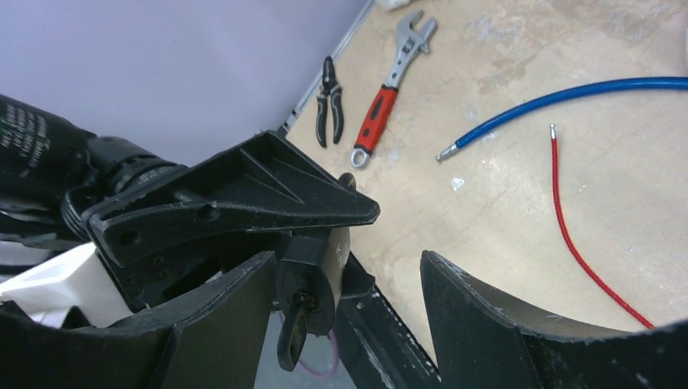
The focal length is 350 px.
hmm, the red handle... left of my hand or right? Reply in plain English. Right, as far as I can tell.
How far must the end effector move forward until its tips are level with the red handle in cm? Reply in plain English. Around 36.1 cm forward.
